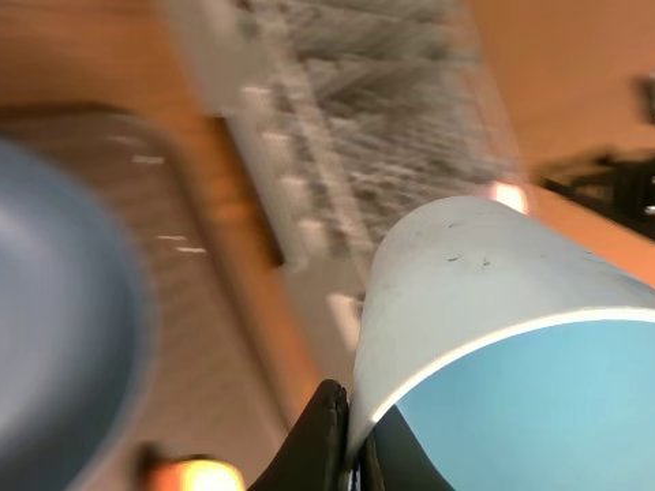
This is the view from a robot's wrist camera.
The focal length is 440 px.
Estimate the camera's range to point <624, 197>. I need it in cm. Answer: about 31.3cm
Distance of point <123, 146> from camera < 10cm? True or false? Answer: false
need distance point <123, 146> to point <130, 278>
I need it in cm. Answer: about 12.2cm
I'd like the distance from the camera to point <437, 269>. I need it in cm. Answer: about 8.8cm
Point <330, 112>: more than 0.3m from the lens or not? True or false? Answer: true
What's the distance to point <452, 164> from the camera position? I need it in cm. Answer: about 72.3cm
